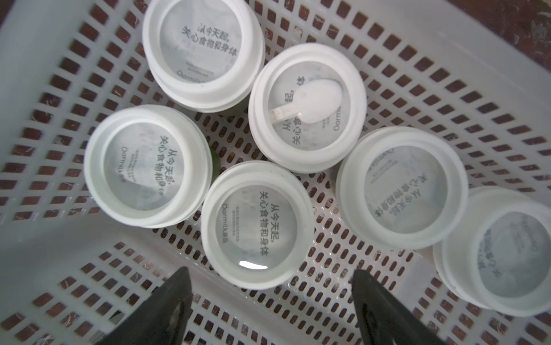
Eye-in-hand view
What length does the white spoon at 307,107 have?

Somewhere around 4.5 centimetres.

